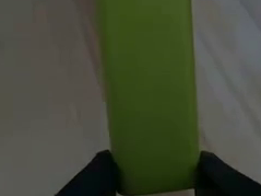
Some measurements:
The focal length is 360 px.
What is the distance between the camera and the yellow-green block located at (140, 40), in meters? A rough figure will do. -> Around 0.09m.
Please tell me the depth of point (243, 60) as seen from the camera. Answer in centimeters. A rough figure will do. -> Around 26cm.
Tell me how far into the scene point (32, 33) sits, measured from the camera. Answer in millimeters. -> Around 235mm.
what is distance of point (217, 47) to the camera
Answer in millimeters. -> Around 261mm.
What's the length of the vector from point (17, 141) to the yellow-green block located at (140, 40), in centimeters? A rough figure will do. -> Around 12cm.
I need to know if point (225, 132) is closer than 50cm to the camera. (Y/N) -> Y.
